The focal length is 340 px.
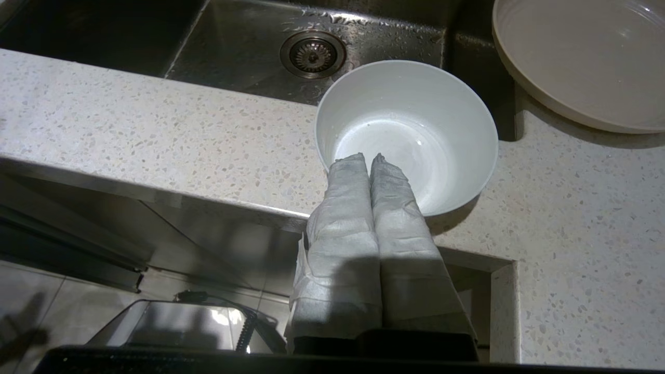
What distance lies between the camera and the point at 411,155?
270 millimetres

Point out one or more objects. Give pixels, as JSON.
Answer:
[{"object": "cream plate", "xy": [582, 57]}, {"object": "white bowl", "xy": [410, 122]}]

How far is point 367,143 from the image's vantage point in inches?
10.75

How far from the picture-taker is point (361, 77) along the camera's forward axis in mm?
250
